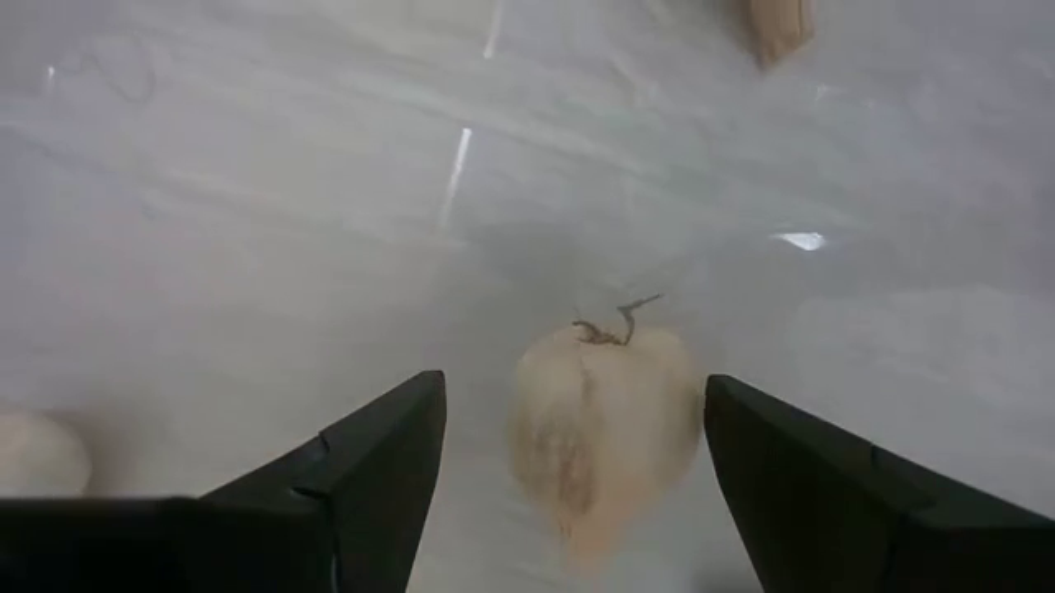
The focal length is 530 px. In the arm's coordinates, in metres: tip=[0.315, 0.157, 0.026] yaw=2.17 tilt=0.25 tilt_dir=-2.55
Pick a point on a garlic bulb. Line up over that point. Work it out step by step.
Garlic bulb: pixel (605, 422)
Spot straight below the gripper: (577, 382)
Gap right in the picture ≈ 0.005 m
Gap up in the picture ≈ -0.008 m
Picture right, in the arm's axes = (cos(yaw), sin(yaw)) = (cos(2.17), sin(2.17)) = (-0.564, 0.826)
Picture up, in the arm's axes = (-sin(yaw), cos(yaw)) = (-0.826, -0.564)
Move = gap right × picture right + gap up × picture up = 0.005 × (-0.564, 0.826) + (-0.008) × (-0.826, -0.564) = (0.004, 0.009) m
Goal = tip + move = (0.315, 0.157) + (0.004, 0.009) = (0.319, 0.166) m
Distance to move = √(0.004² + 0.009²) = 0.010 m
Already lined up (within 0.02 m)? 0.010 < 0.02, so yes
